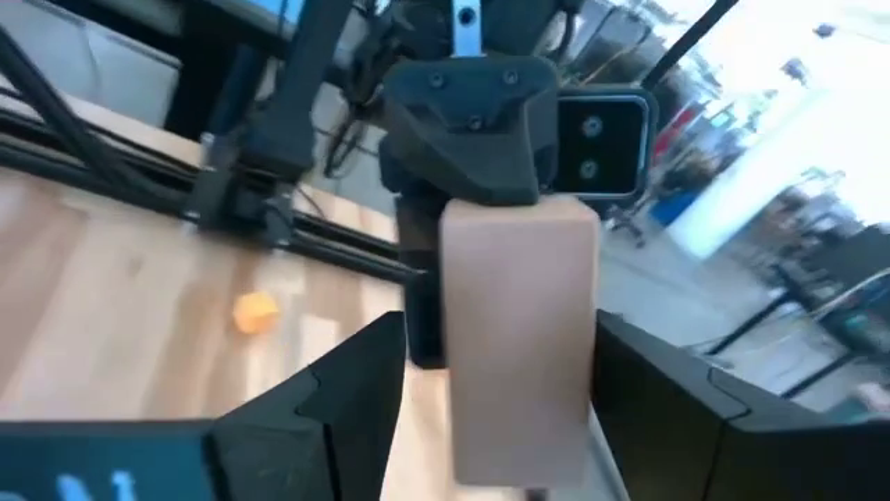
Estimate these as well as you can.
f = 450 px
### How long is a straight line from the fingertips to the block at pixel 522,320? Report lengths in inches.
0.6 in.

